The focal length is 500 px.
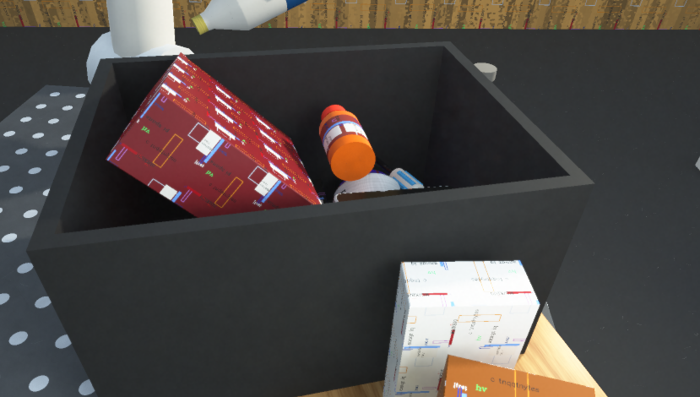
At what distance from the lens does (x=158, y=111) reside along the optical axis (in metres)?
0.351

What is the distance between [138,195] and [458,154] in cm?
37.9

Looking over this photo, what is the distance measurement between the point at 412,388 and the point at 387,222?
139 millimetres

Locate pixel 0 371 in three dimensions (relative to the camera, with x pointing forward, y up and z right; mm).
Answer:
(489, -167, -338)

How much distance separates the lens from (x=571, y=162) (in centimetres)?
41.3

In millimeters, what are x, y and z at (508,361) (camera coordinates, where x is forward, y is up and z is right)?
(385, -124, 121)

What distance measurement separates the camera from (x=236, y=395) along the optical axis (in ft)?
1.493

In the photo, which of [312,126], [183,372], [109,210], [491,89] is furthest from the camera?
[312,126]

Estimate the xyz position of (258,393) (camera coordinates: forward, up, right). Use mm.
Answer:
(461, -177, -83)

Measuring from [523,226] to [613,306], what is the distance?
3.928ft

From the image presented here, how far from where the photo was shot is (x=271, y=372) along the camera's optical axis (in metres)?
0.445

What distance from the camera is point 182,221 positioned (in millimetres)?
338

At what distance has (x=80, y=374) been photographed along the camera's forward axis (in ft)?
1.605

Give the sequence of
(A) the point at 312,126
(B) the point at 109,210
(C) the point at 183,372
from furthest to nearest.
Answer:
(A) the point at 312,126 → (B) the point at 109,210 → (C) the point at 183,372

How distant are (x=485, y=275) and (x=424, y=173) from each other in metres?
0.369

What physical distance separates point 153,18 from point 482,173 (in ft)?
1.490

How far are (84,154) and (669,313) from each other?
151.4 centimetres

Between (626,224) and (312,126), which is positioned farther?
(626,224)

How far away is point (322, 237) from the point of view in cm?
36.1

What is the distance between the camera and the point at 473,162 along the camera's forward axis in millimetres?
564

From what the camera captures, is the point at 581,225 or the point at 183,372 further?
the point at 581,225

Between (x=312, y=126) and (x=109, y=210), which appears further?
(x=312, y=126)

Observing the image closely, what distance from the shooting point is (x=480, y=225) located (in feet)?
1.280
